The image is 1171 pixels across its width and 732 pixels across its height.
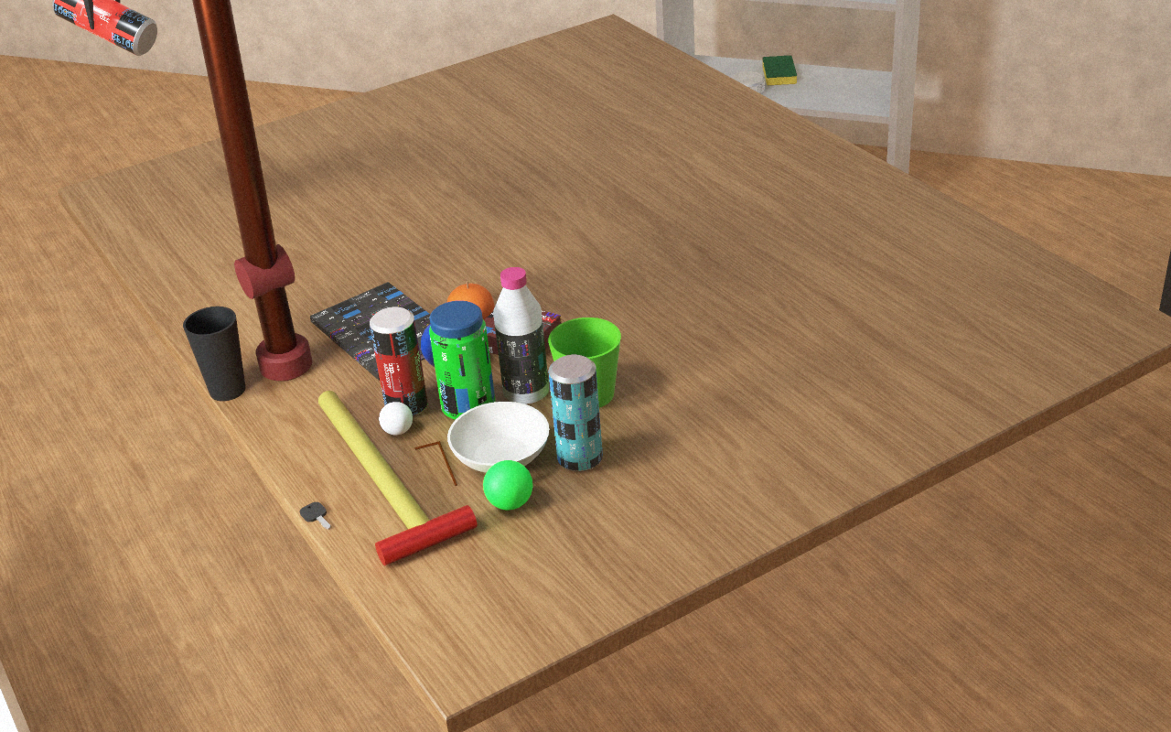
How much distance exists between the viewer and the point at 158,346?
3414mm

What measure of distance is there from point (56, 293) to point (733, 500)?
8.202ft

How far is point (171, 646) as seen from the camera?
103.50 inches

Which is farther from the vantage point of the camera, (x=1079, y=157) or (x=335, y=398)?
(x=1079, y=157)

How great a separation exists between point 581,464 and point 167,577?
53.90 inches

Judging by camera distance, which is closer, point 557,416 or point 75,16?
point 557,416

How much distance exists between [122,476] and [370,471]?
1.516m

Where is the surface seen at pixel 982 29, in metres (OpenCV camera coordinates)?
(0.991, -0.840, 3.682)

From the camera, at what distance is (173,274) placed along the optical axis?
6.947 ft

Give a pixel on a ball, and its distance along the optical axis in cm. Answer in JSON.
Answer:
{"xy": [395, 418], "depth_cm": 175.3}

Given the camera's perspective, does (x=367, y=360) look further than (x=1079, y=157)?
No

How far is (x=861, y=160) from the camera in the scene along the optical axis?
225.5cm

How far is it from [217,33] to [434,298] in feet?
1.759

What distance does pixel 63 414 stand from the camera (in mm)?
3220

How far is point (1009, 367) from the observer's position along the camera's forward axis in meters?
1.806

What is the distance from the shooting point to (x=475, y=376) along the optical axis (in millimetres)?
1750

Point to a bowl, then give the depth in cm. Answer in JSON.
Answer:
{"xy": [498, 435], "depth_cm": 175.7}

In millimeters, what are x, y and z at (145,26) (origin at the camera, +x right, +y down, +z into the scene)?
(-587, -452, 1964)

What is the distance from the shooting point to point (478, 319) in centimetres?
172.3
